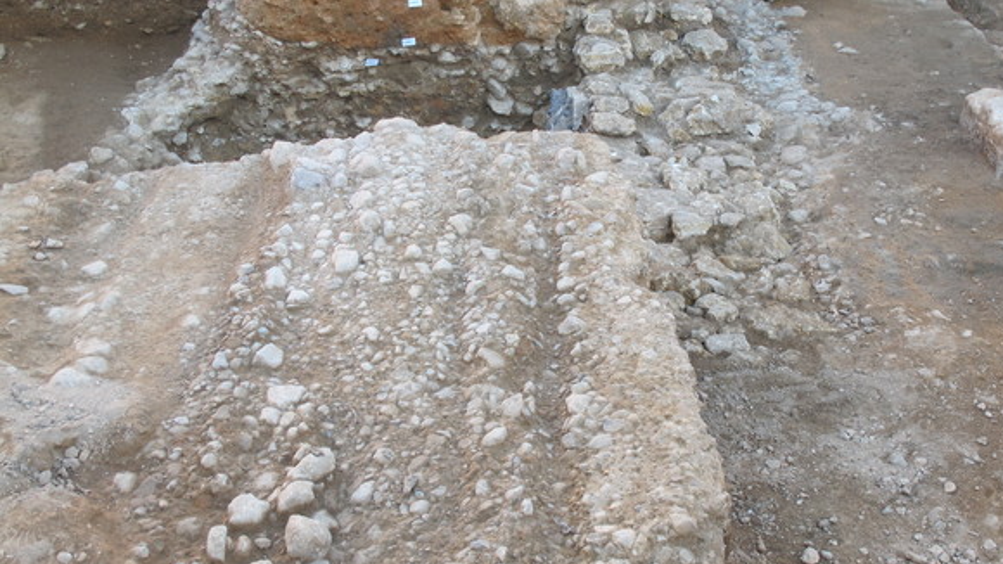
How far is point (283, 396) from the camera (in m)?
2.865
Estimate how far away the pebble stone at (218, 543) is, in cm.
245.3
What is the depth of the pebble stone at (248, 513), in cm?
253.5
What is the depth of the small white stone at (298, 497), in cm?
258.4
